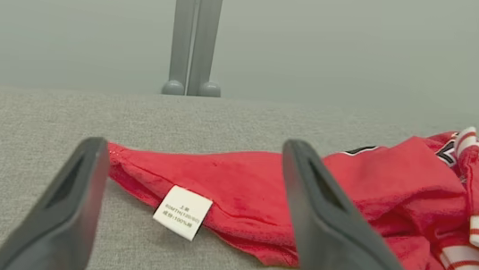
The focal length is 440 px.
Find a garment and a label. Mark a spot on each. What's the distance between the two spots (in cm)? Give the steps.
Garment: at (386, 198), depth ≈ 23.9 cm
Label: at (182, 211), depth ≈ 25.0 cm
Offset in the image plane ≈ 11.3 cm
Depth offset = 25.0 − 23.9 = 1.1 cm
Distance = √(offset in the image plane² + depth offset²) = √(11.3² + 1.1²) = 11.4 cm
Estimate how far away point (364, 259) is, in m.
0.073
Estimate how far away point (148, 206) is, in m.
0.284
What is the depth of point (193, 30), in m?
0.747
